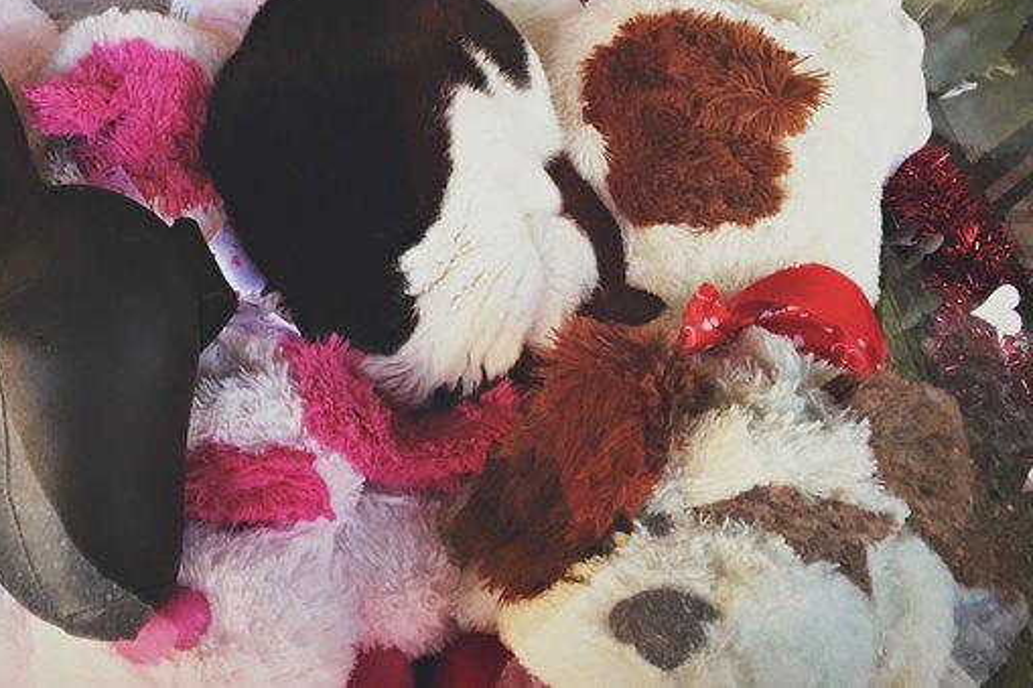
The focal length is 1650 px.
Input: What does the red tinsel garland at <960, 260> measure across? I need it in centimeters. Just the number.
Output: 6.5
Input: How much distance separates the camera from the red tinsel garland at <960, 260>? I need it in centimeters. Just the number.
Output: 111.9
